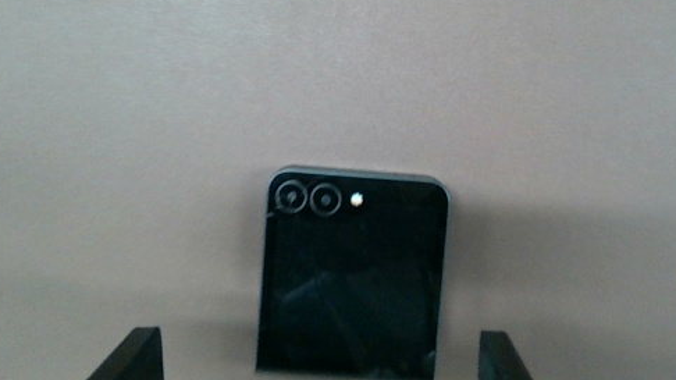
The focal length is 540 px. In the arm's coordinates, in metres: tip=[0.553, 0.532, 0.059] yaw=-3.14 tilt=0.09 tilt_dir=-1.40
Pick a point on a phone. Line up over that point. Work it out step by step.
Phone: at (352, 270)
Where the gripper would land: (335, 291)
Gap right in the image ≈ 0.007 m
Gap up in the image ≈ 0.008 m
Image right, in the arm's axes = (cos(yaw), sin(yaw)) = (cos(-3.14), sin(-3.14)) = (-1.000, -0.002)
Image up, in the arm's axes = (-sin(yaw), cos(yaw)) = (0.002, -1.000)
Move = gap right × image right + gap up × image up = 0.007 × (-1.000, -0.002) + 0.008 × (0.002, -1.000) = (-0.007, -0.008) m
Target = tip + move = (0.553, 0.532) + (-0.007, -0.008) = (0.546, 0.524) m
Length of the move = √((-0.007)² + (-0.008)²) = 0.011 m
Lined up already (within 0.02 m)? 0.011 < 0.02, so yes
